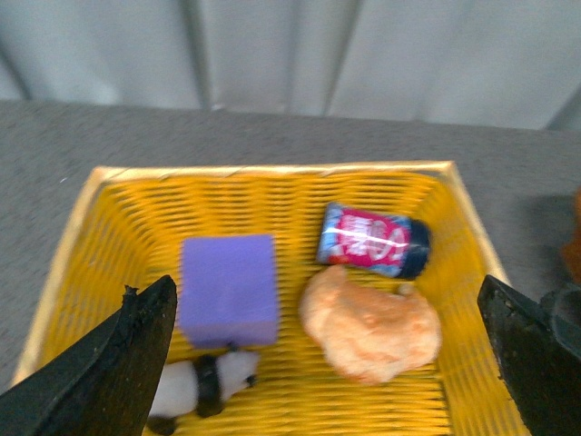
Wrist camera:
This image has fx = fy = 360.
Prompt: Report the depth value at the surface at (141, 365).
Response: 8.0 centimetres.

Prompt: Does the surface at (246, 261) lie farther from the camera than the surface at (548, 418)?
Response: Yes.

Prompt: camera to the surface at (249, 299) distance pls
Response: 21.4 centimetres.

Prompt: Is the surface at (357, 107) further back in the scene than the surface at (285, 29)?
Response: Yes.

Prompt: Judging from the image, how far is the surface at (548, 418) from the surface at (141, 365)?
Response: 8.8 centimetres.

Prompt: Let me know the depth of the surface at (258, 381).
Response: 25.0 centimetres.

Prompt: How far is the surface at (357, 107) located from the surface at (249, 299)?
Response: 26.3 centimetres.

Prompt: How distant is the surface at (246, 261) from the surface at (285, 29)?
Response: 21.3 centimetres.

